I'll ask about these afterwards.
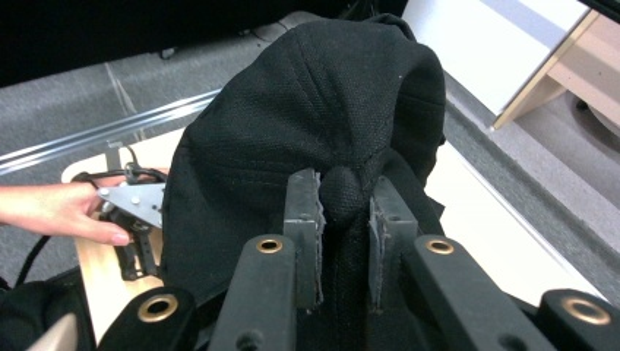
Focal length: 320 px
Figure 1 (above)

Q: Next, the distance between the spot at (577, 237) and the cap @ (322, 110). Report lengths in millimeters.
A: ~1529 mm
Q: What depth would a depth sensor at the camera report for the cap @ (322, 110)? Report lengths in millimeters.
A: ~107 mm
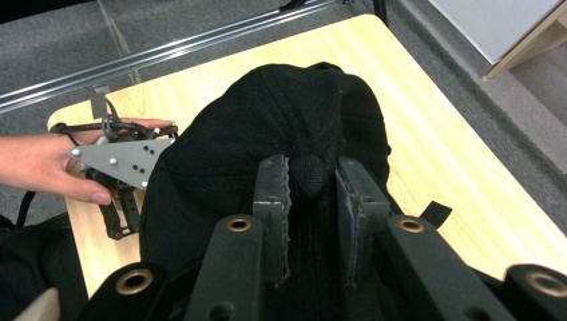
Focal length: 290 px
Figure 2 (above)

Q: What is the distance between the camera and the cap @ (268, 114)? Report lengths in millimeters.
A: ~114 mm
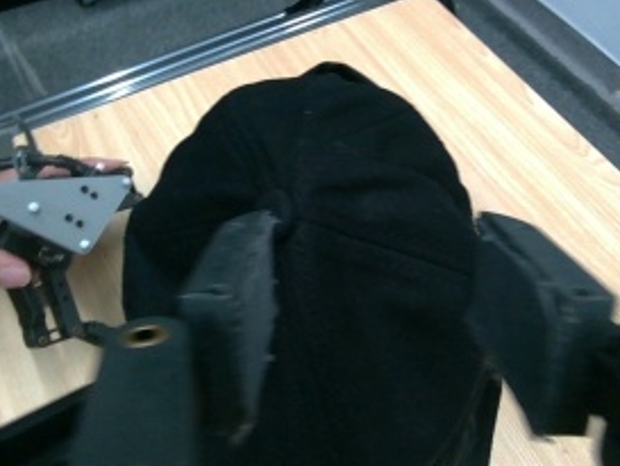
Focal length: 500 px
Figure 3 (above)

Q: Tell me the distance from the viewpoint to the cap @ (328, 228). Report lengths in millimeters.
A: ~152 mm
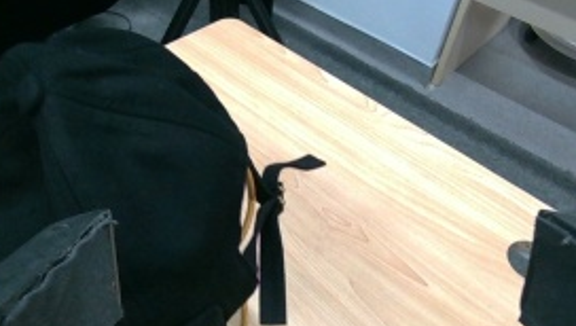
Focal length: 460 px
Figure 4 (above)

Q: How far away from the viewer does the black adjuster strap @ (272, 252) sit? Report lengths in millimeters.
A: ~279 mm
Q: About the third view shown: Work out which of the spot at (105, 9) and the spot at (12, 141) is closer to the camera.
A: the spot at (12, 141)
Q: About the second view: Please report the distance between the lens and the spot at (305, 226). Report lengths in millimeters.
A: ~92 mm
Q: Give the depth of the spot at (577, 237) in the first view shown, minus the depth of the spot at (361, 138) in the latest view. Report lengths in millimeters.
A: 642 mm
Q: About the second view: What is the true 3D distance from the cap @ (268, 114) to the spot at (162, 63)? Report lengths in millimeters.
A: ~1292 mm
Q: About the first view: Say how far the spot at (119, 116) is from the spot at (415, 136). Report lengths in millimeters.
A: ~1433 mm
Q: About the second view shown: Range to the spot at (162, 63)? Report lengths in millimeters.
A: ~1235 mm
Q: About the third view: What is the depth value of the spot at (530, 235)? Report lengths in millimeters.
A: ~92 mm
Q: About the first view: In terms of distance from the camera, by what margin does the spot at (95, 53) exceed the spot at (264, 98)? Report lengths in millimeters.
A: ~1183 mm
